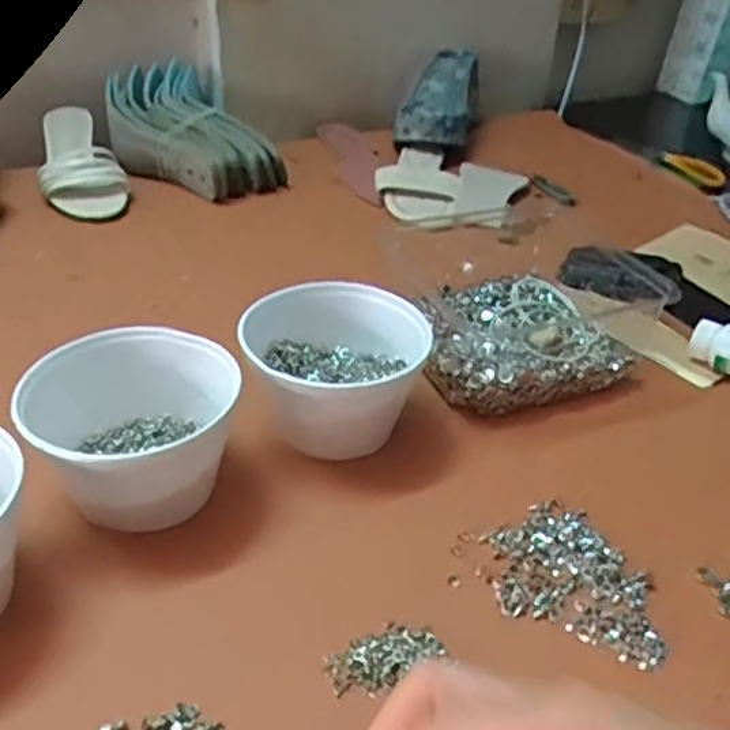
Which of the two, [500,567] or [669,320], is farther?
[669,320]

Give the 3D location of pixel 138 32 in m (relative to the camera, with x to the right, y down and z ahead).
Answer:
(-0.326, -0.479, 1.113)

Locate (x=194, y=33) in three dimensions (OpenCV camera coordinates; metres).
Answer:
(-0.240, -0.465, 1.085)

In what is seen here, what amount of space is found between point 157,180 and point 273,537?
2.006 feet

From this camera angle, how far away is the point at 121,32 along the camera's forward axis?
1120 mm

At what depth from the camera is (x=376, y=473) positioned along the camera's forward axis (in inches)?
21.42

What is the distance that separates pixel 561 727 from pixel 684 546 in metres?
0.587

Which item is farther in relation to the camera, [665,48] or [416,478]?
[665,48]

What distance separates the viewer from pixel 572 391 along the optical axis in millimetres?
621

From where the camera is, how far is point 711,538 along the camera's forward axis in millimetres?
712

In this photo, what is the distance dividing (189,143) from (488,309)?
0.498m

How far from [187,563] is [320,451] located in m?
0.126

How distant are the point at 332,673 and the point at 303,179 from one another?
0.728 metres

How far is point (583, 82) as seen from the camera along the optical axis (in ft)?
6.865

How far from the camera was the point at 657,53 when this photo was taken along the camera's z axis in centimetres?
176.1

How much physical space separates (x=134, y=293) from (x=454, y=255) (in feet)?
1.063

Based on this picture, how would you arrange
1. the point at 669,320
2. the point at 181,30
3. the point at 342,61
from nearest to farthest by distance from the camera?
the point at 669,320, the point at 181,30, the point at 342,61

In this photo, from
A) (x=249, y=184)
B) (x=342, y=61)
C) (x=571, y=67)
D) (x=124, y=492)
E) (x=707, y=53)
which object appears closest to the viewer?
(x=124, y=492)

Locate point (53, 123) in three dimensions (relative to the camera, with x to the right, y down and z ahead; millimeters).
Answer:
(-396, -307, 984)

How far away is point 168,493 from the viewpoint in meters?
0.471

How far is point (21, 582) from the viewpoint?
44.3 cm

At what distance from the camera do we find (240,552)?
48.1 centimetres

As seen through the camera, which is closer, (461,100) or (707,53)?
(461,100)
